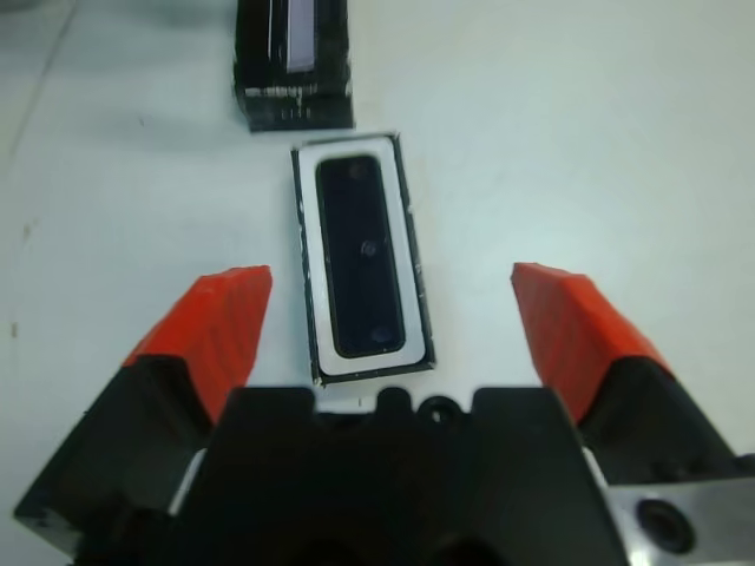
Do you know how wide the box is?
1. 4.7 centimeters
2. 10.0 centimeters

1. 4.7 centimeters

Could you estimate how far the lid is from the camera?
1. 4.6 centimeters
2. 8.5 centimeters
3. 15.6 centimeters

3. 15.6 centimeters

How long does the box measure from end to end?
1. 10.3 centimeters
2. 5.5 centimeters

1. 10.3 centimeters

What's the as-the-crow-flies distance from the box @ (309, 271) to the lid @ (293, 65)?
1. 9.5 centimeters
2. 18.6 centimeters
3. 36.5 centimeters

1. 9.5 centimeters

